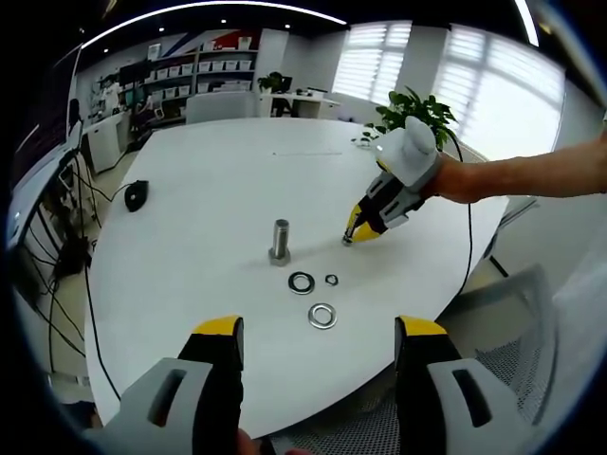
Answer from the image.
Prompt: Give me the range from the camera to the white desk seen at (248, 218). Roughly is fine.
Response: Approx. 344 mm

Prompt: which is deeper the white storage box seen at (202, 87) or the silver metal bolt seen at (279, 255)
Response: The white storage box

